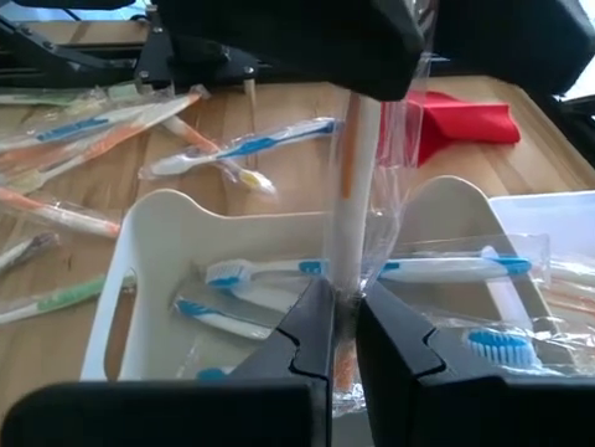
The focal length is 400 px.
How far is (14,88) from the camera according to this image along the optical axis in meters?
0.421

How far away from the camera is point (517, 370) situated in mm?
152

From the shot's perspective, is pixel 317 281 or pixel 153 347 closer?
pixel 317 281

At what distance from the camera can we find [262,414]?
1.35 inches

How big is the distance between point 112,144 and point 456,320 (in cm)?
32.0

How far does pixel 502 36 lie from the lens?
7.8 centimetres

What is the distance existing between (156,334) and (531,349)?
193 mm

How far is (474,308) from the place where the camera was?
18.6 centimetres

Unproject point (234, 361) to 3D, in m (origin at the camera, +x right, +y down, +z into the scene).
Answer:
(-0.035, 0.079, 0.230)

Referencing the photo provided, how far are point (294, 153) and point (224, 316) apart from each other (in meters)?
0.176

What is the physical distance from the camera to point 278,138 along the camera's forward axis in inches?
14.55

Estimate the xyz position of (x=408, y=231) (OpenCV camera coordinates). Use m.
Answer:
(0.069, 0.005, 0.249)

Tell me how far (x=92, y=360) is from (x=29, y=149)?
26.3 centimetres

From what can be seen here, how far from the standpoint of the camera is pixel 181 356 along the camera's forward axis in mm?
235

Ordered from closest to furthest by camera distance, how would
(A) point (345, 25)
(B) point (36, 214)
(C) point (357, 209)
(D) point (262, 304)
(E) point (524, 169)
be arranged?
(A) point (345, 25) < (C) point (357, 209) < (D) point (262, 304) < (B) point (36, 214) < (E) point (524, 169)

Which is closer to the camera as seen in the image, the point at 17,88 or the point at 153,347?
the point at 153,347

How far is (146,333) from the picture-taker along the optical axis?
0.751ft
